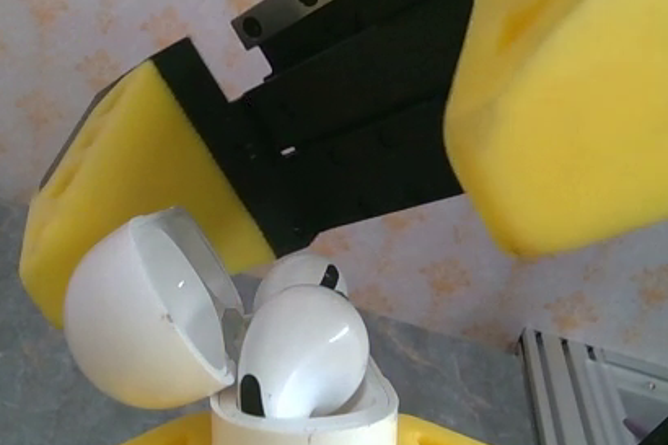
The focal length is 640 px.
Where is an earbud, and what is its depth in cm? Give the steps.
Location: (305, 349)
Edges: (303, 286), (303, 416)
Size in pixels = 416 − 286 = 130 px
Actual size ≈ 1.5 cm
Distance from the camera = focal length × actual size ÷ size in pixels = 640 × 1.5 ÷ 130 = 7.4 cm
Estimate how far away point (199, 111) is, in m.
0.16
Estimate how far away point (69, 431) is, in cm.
47.2
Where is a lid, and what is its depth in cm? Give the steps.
Location: (152, 302)
Edges: (111, 235), (193, 400)
Size in pixels = √((193 − 111)² + (400 − 235)²) = 184 px
Actual size ≈ 1.9 cm
Distance from the camera = focal length × actual size ÷ size in pixels = 640 × 1.9 ÷ 184 = 6.6 cm
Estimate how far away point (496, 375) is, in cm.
63.8
